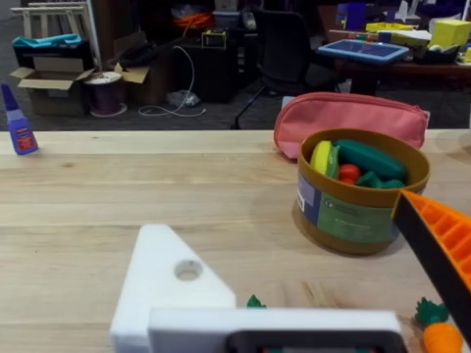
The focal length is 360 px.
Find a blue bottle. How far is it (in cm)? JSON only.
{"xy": [19, 124], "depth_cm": 56.8}
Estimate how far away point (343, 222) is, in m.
0.372
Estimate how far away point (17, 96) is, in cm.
327.3
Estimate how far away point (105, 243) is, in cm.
41.7
